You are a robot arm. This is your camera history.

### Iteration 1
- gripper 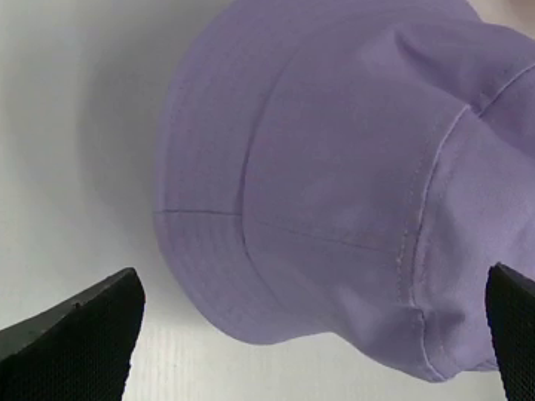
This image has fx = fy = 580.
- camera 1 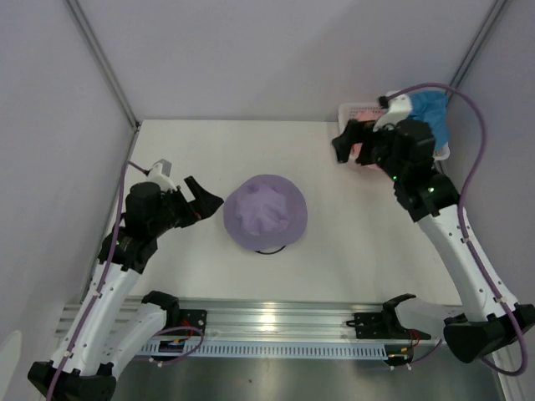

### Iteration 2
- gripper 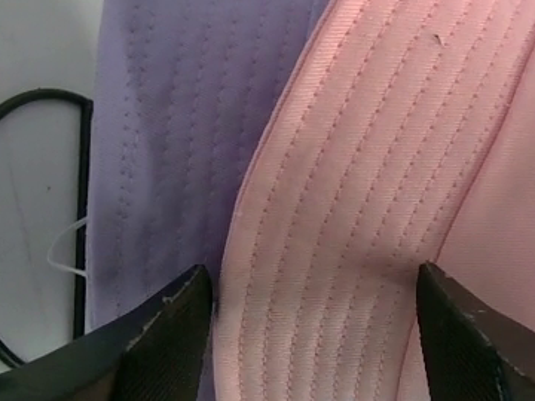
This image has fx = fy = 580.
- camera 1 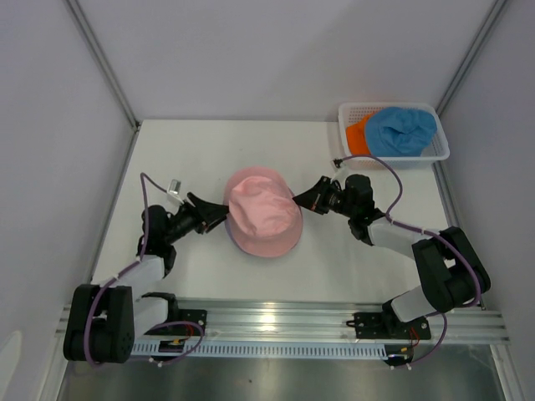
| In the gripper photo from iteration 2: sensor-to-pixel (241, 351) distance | 14 cm |
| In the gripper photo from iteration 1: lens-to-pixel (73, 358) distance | 11 cm |
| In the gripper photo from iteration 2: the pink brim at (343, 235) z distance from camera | 13 cm |
